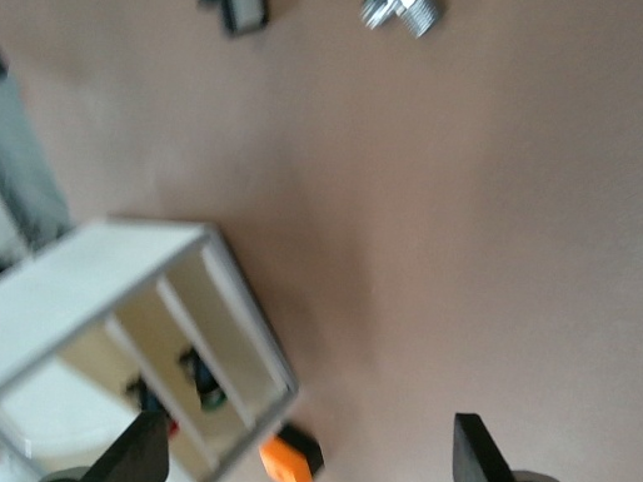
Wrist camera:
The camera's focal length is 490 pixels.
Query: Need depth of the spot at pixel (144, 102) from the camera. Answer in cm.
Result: approx. 53.9 centimeters
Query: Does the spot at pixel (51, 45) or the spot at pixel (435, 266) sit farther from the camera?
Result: the spot at pixel (51, 45)
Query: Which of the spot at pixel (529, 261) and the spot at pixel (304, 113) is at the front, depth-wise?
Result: the spot at pixel (529, 261)
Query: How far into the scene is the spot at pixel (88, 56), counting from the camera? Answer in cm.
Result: approx. 56.8 centimeters
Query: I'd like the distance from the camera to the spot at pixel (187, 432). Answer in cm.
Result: approx. 57.1 centimeters
